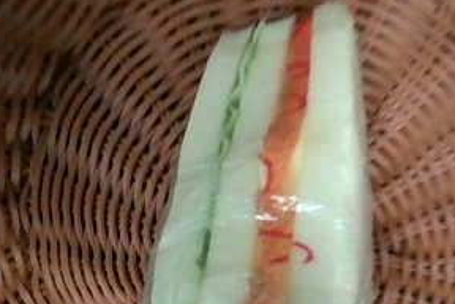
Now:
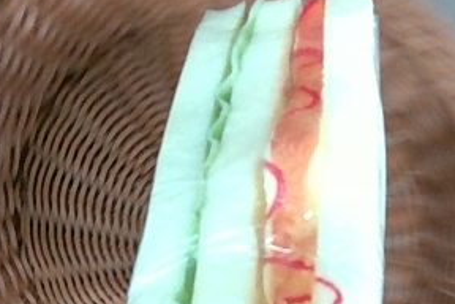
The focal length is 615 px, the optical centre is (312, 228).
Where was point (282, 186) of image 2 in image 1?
moved
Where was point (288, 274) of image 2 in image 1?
moved
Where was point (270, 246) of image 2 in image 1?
moved
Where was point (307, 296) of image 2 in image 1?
moved
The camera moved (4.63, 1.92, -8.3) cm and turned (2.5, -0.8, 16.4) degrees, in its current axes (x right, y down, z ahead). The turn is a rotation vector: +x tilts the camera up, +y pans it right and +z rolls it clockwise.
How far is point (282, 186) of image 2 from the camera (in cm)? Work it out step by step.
Same point in image 1: it moved, so can't triangulate
Depth ≈ 12.3 cm
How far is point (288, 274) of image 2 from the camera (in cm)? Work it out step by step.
Same point in image 1: it moved, so can't triangulate
Depth ≈ 11.6 cm
